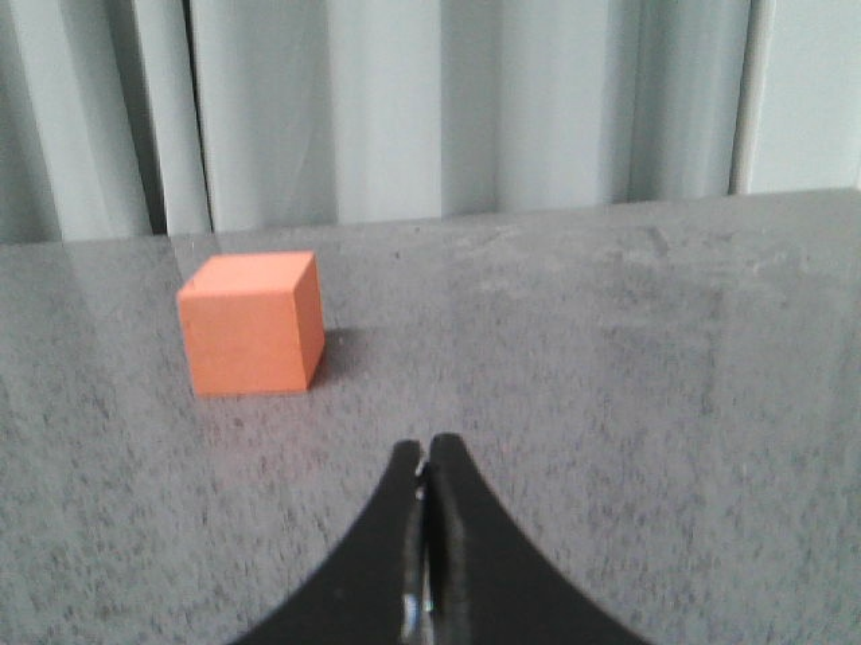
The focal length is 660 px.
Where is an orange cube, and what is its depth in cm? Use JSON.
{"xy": [249, 308], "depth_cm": 34.2}
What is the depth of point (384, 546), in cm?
7.8
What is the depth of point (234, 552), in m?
0.25
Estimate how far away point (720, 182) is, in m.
0.68
